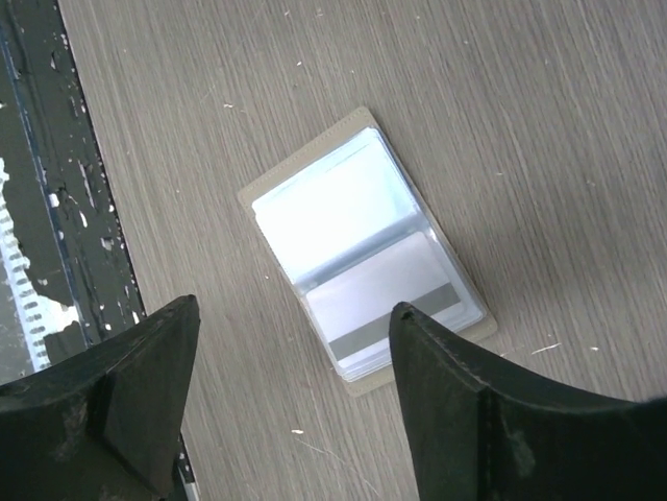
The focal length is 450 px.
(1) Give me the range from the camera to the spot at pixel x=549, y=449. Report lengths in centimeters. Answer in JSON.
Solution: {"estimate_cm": 5.8}
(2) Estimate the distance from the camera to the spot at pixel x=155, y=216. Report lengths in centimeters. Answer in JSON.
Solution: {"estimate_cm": 33.2}
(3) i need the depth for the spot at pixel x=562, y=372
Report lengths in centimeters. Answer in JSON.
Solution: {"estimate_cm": 27.0}
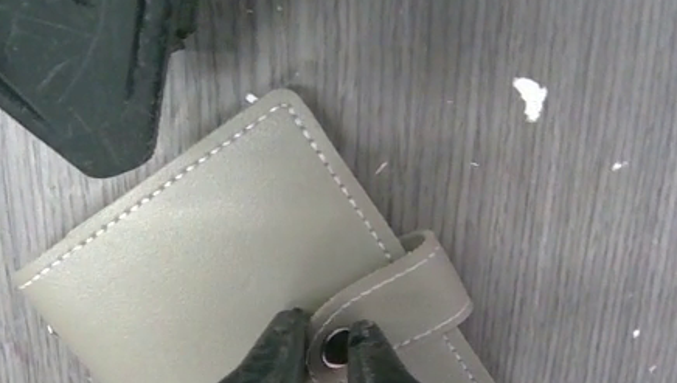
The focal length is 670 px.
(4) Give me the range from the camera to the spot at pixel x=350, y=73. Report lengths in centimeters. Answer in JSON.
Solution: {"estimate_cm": 15.3}
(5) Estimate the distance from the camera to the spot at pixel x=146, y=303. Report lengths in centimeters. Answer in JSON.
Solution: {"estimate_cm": 15.5}
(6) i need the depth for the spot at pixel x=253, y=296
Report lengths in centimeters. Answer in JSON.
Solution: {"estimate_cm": 15.5}
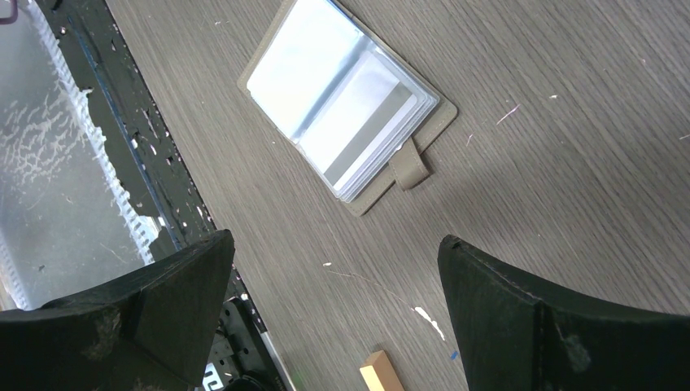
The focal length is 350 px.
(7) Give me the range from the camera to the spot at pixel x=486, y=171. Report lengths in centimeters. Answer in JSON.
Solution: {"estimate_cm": 22.1}
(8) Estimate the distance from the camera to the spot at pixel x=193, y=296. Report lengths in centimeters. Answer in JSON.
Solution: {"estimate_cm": 11.2}
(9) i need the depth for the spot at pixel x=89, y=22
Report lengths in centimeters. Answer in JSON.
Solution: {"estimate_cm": 40.4}
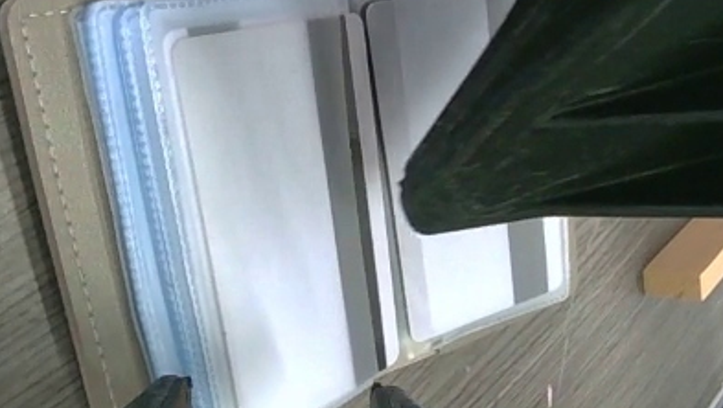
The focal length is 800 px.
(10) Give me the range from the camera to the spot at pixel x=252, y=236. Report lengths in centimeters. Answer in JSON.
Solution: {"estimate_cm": 16.2}
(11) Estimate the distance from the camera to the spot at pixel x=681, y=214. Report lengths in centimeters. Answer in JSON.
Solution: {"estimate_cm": 15.7}
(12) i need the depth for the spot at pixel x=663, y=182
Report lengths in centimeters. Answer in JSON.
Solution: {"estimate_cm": 15.9}
